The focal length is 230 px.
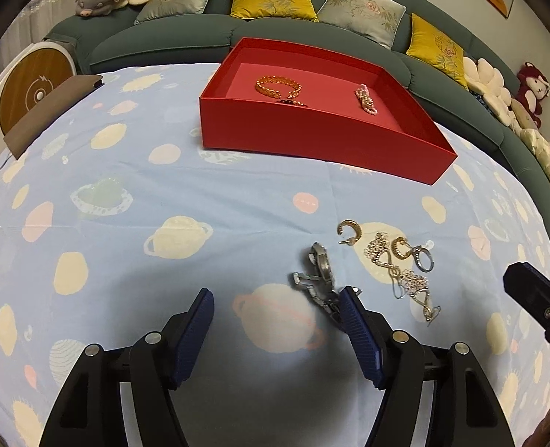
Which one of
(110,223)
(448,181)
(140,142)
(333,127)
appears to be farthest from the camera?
(448,181)

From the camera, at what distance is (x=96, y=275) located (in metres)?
0.112

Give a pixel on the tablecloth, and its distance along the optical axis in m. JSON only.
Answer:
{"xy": [128, 216], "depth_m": 0.138}

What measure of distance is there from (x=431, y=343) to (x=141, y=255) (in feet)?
0.680

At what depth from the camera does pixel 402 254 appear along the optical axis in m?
0.153

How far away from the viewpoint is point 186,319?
3.30 inches

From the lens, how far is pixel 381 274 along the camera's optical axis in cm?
14.2

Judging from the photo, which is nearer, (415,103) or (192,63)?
(415,103)

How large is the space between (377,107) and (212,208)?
11.28 inches

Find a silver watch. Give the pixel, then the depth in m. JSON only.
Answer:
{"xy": [321, 273], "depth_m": 0.128}

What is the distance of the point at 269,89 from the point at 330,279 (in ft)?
0.736

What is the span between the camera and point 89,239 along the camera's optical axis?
12.3cm

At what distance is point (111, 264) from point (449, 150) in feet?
1.005

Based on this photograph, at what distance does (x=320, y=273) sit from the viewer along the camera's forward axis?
0.129 metres

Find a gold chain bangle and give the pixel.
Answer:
(278,86)

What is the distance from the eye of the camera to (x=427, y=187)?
0.203m

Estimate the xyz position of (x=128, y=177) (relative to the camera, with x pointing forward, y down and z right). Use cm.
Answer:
(15.6, -3.9, -11.9)

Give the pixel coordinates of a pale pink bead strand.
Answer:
(366, 99)

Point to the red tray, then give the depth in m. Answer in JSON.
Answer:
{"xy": [312, 131], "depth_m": 0.164}

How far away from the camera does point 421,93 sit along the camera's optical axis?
26.13 inches

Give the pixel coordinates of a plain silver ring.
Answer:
(424, 258)

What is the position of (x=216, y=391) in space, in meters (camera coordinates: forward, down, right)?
(0.092, 0.087, -0.031)
